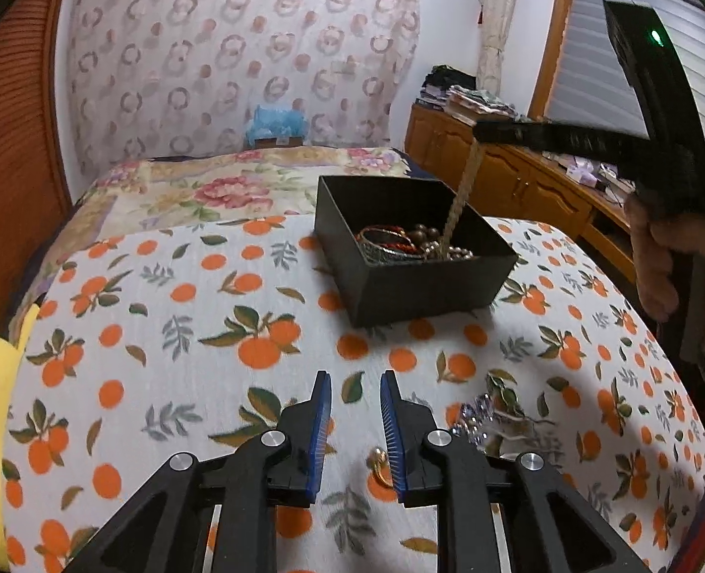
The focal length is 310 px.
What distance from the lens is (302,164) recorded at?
1194mm

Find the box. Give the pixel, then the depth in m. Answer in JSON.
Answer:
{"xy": [410, 270], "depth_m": 0.181}

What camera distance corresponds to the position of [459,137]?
1.66 meters

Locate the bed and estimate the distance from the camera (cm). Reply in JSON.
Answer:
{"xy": [219, 190], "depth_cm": 95.3}

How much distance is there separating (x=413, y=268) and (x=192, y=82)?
1.98 meters

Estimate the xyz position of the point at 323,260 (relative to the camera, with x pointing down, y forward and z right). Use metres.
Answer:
(-0.022, 0.259, -0.025)

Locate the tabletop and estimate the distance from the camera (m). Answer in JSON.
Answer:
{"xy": [169, 344], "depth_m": 0.174}

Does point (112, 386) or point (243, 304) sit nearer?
point (112, 386)

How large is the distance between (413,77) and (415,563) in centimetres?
244.4

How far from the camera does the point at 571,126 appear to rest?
105mm

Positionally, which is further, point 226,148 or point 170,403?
point 226,148

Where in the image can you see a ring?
(380, 463)

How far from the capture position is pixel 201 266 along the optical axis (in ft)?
0.76

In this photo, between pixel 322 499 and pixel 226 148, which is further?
pixel 226 148

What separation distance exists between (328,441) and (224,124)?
2037 mm

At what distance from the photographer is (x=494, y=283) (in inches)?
8.75

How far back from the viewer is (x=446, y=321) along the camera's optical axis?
22.7cm

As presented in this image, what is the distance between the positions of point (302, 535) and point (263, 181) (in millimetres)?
1108

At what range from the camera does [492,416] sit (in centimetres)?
16.9

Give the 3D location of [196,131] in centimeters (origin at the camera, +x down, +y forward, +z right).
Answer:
(-100.3, 158.0, -99.3)

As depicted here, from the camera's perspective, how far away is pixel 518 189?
133.3 centimetres
